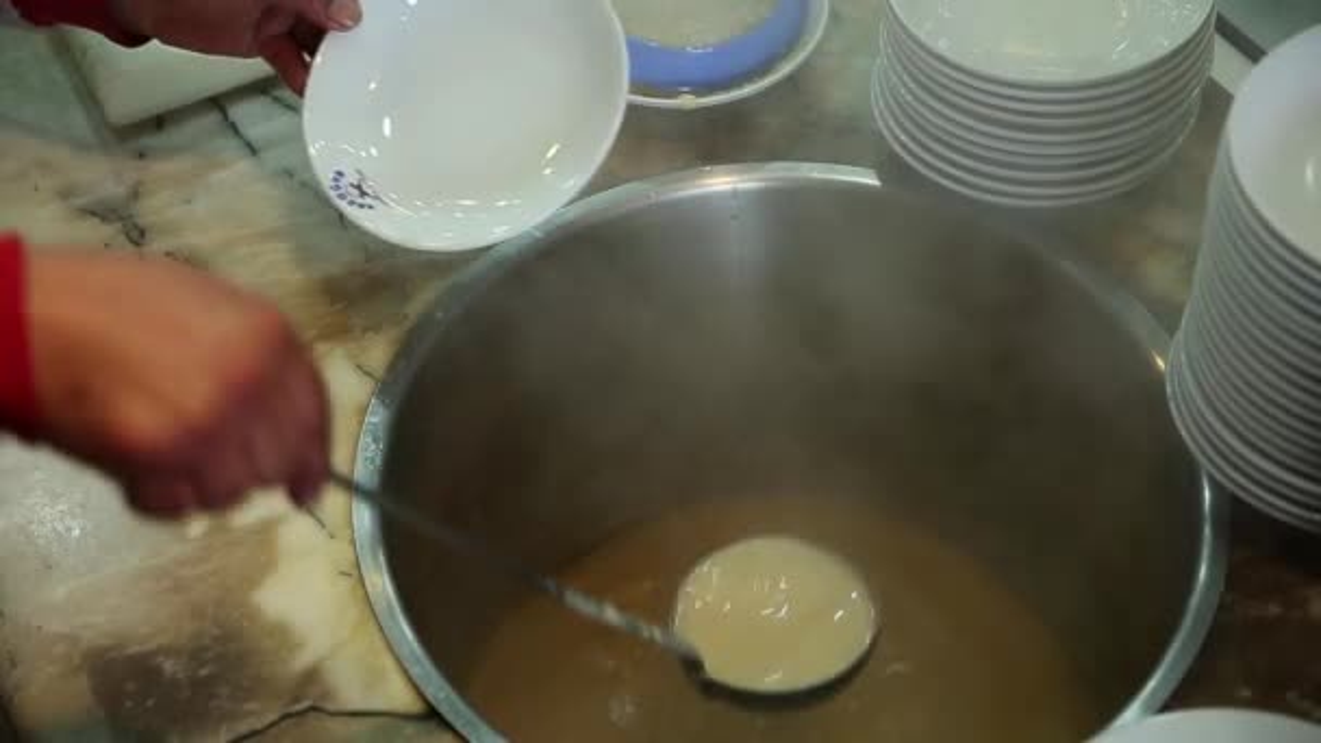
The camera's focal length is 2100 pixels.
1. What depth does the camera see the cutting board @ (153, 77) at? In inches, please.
52.8in
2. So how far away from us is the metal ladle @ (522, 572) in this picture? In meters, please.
1.143m
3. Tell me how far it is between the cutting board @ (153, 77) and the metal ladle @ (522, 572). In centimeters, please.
43.7cm
